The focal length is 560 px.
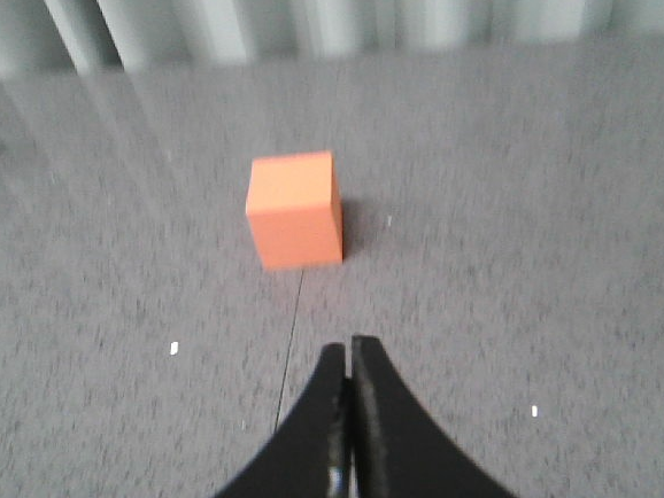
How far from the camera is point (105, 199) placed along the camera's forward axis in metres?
0.523

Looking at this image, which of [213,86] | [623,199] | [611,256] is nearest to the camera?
[611,256]

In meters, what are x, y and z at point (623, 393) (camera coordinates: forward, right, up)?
(0.328, 0.167, -0.083)

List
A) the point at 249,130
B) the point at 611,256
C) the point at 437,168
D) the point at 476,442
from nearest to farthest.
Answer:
the point at 476,442 < the point at 611,256 < the point at 437,168 < the point at 249,130

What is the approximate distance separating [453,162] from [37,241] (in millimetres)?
369

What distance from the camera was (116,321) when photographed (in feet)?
1.364

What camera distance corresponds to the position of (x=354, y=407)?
92 millimetres

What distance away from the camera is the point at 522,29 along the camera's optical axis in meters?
0.638

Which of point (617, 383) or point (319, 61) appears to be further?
point (319, 61)

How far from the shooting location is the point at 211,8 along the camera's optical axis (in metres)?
0.653

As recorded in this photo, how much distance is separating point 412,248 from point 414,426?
0.351m

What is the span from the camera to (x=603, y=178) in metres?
0.454

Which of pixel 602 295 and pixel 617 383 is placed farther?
pixel 602 295

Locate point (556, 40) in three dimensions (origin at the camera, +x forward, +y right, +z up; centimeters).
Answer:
(62.0, 24.9, 23.2)

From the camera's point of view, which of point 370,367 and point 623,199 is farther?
point 623,199

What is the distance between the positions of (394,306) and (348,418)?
1.003ft

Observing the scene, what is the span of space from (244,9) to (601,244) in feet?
1.528

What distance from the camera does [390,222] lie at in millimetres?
452

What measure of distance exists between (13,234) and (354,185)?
0.306 meters

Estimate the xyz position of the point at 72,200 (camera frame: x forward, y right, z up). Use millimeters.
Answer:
(530, -240, 45)

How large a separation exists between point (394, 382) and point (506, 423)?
259 mm

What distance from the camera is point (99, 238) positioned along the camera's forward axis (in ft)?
1.594

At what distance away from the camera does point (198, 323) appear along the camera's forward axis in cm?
40.5
